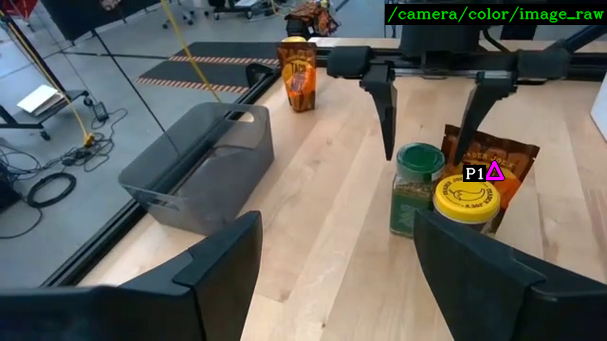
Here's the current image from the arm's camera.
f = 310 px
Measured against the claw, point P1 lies right.
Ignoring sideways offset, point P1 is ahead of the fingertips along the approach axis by 18.0 centimetres.
